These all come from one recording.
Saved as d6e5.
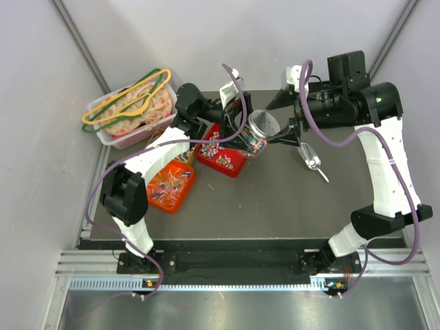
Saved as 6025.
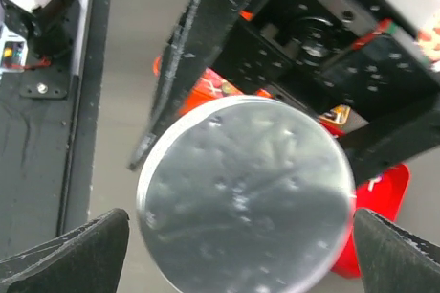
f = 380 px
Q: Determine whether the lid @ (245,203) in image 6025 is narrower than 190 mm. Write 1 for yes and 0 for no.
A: 1
